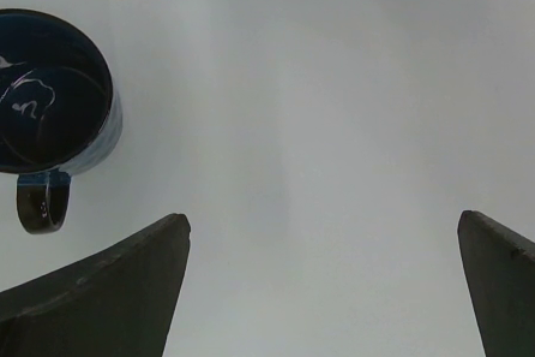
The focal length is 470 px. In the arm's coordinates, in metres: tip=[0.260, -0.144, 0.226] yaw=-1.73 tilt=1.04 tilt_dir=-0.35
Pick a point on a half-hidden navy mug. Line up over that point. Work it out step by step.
Half-hidden navy mug: at (29, 97)
Spot straight below the gripper: (241, 227)
Gap right in the picture: about -0.145 m
Gap up in the picture: about 0.088 m
Picture right, in the arm's axes = (cos(yaw), sin(yaw)) = (cos(-1.73), sin(-1.73)) = (-0.159, -0.987)
Picture up, in the arm's axes = (-sin(yaw), cos(yaw)) = (0.987, -0.159)
Move = gap right * picture right + gap up * picture up = -0.145 * (-0.159, -0.987) + 0.088 * (0.987, -0.159) = (0.110, 0.129) m
Goal = tip + move = (0.260, -0.144) + (0.110, 0.129) = (0.370, -0.015) m
Distance to move = sqrt(0.110^2 + 0.129^2) = 0.170 m
Lined up to begin with (within 0.02 m)? 0.170 >= 0.02, so no
